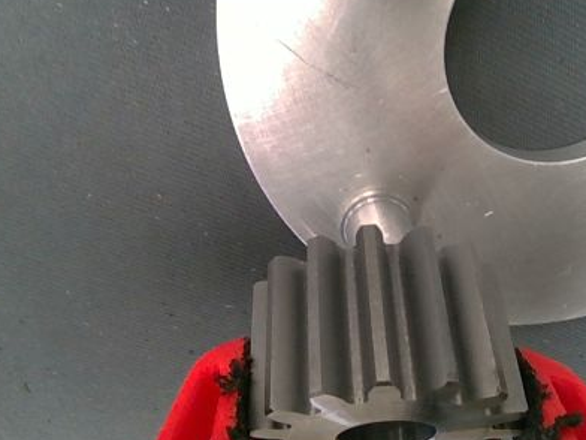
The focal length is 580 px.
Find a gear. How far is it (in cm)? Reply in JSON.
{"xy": [386, 367], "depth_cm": 7.6}
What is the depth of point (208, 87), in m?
0.119
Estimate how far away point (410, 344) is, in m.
0.081
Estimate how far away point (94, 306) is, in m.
0.143
